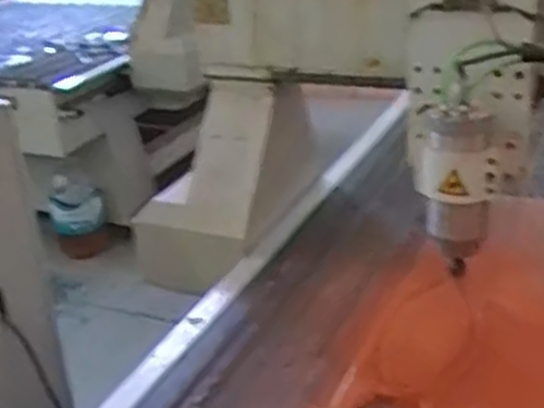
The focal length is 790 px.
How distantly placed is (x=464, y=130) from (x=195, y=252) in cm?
68.7

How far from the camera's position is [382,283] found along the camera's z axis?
1413 millimetres

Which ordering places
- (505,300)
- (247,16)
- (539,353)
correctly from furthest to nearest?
(247,16) → (505,300) → (539,353)

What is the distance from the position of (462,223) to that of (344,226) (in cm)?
37.8

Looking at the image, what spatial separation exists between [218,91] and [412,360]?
0.689 meters

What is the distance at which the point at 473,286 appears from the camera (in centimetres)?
132.2

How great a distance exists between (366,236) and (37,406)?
2.642 ft

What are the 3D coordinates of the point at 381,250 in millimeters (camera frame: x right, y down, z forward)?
(213, 91, 1534)

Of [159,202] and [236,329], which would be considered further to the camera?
[159,202]

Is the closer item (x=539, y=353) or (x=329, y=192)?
(x=539, y=353)

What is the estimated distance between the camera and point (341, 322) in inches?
51.68

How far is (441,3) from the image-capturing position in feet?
4.033

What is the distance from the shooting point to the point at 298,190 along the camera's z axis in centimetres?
177.5

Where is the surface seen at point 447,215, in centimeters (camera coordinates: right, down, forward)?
(28.4, 1.9, 127.0)

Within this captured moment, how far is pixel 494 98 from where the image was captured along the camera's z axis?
1.250 metres

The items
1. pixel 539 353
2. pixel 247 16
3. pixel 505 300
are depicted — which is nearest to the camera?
pixel 539 353

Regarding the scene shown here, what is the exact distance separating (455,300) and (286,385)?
1.063 feet

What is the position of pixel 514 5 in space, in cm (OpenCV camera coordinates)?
(37.5, -30.7, 120.8)

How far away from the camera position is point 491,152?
1.235 metres

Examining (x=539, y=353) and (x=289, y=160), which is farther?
(x=289, y=160)

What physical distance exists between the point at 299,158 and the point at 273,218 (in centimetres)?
14.5

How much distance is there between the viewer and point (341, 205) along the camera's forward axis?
1.692 meters

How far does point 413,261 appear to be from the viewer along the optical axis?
4.802 ft
